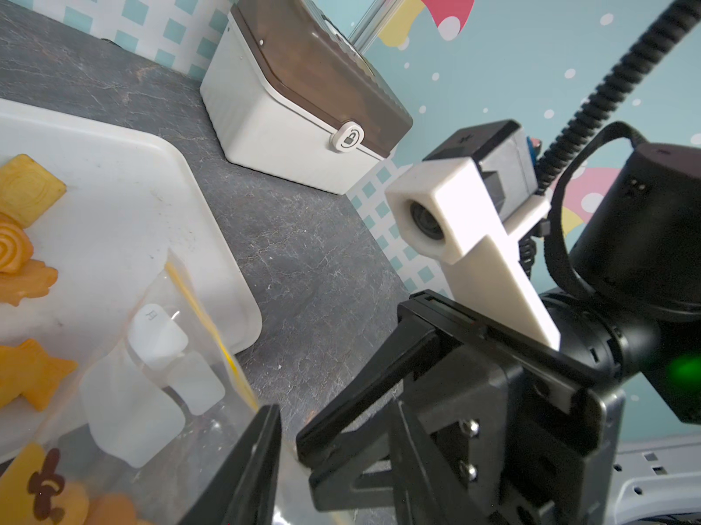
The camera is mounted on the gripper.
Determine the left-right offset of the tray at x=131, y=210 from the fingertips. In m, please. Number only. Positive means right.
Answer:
-0.200
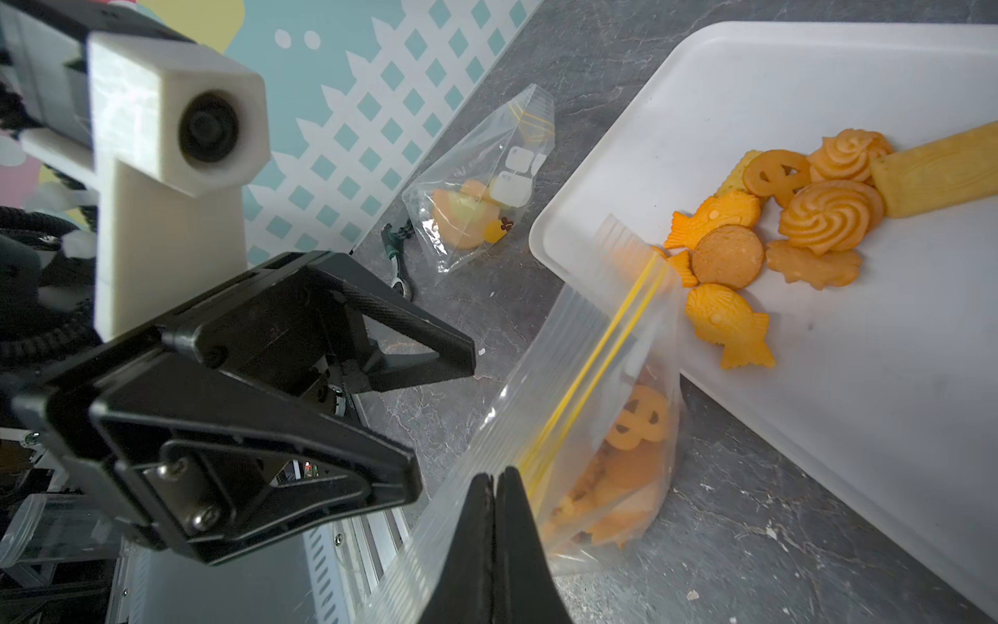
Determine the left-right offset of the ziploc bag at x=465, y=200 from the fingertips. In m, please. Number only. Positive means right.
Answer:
-0.028
